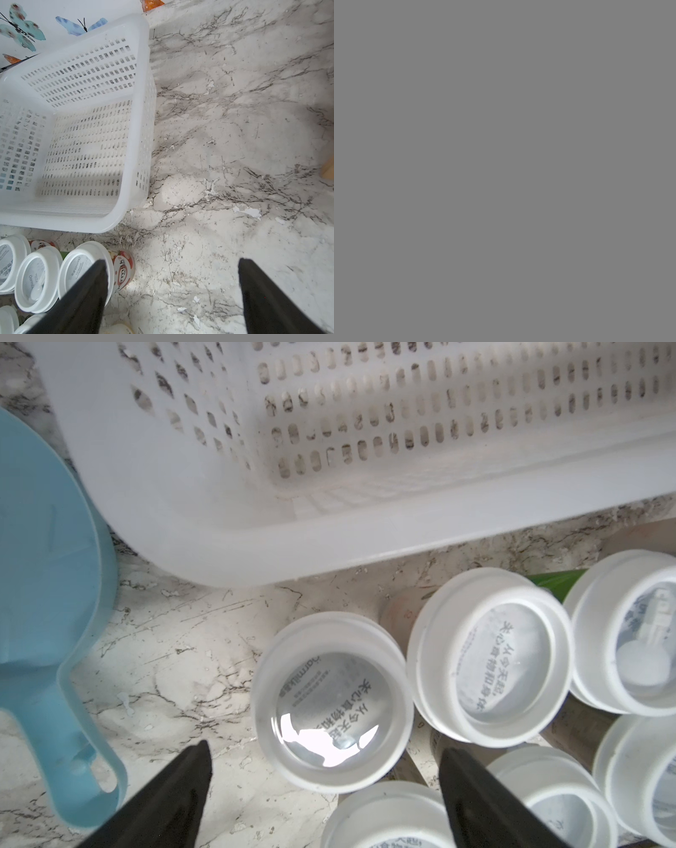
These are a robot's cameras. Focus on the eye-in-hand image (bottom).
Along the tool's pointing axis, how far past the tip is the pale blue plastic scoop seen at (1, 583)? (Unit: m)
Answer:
roughly 0.087 meters
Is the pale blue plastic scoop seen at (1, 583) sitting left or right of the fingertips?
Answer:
left
